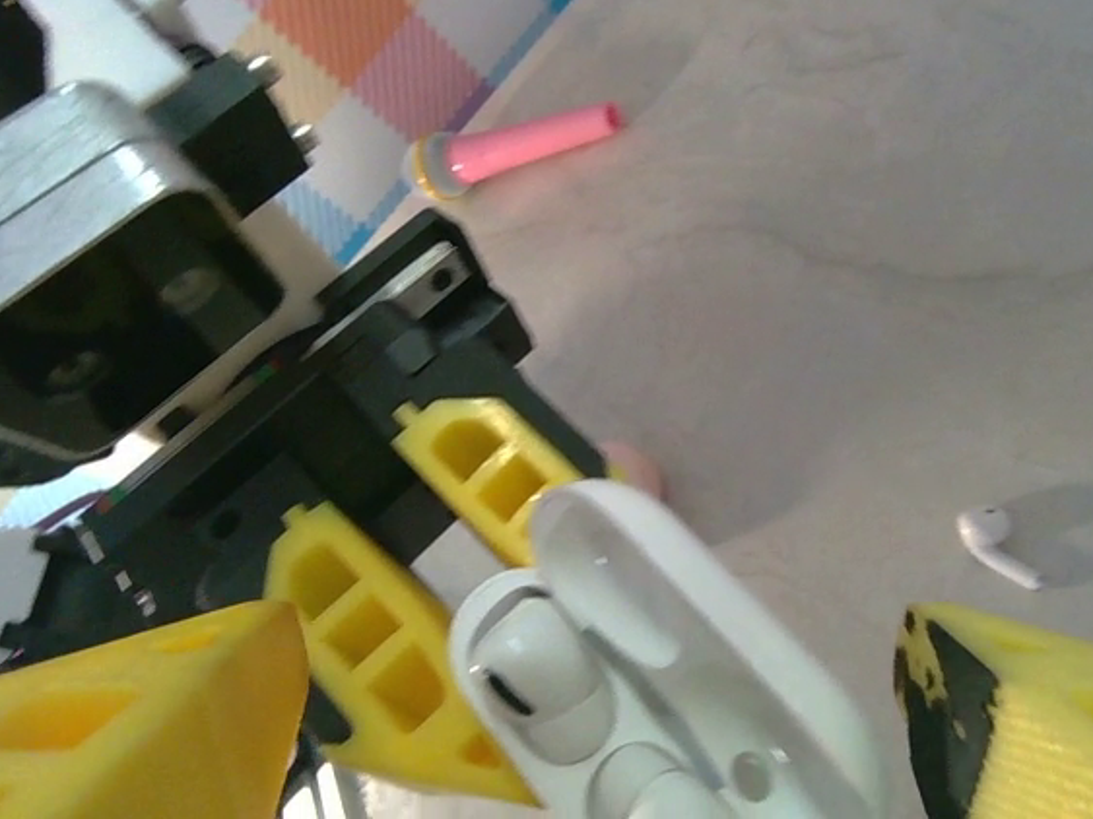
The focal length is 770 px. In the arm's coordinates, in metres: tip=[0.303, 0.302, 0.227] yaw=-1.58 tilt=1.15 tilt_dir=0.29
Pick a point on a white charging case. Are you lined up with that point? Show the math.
White charging case: pixel (717, 687)
Where the gripper would land if lowered straight down: (651, 662)
Gap right in the image: about 0.009 m
Gap up in the image: about -0.004 m
Image right, in the arm's axes = (cos(yaw), sin(yaw)) = (cos(-1.58), sin(-1.58)) = (-0.009, -1.000)
Image up, in the arm's axes = (-sin(yaw), cos(yaw)) = (1.000, -0.009)
Move = gap right * image right + gap up * image up = 0.009 * (-0.009, -1.000) + (-0.004) * (1.000, -0.009) = (-0.004, -0.009) m
Goal = tip + move = (0.303, 0.302) + (-0.004, -0.009) = (0.299, 0.293) m
Distance to move = sqrt((-0.004)^2 + (-0.009)^2) = 0.010 m
Lined up (within 0.02 m)? 0.010 < 0.02, so yes
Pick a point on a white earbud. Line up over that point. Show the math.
White earbud: pixel (983, 528)
Where the gripper would land if lowered straight down: (651, 662)
Gap right in the image: about 0.025 m
Gap up in the image: about 0.076 m
Image right, in the arm's axes = (cos(yaw), sin(yaw)) = (cos(-1.58), sin(-1.58)) = (-0.009, -1.000)
Image up, in the arm's axes = (-sin(yaw), cos(yaw)) = (1.000, -0.009)
Move = gap right * image right + gap up * image up = 0.025 * (-0.009, -1.000) + 0.076 * (1.000, -0.009) = (0.076, -0.026) m
Goal = tip + move = (0.303, 0.302) + (0.076, -0.026) = (0.379, 0.276) m
Distance to move = sqrt(0.076^2 + (-0.026)^2) = 0.080 m
Already lined up (within 0.02 m)? 0.080 >= 0.02, so no
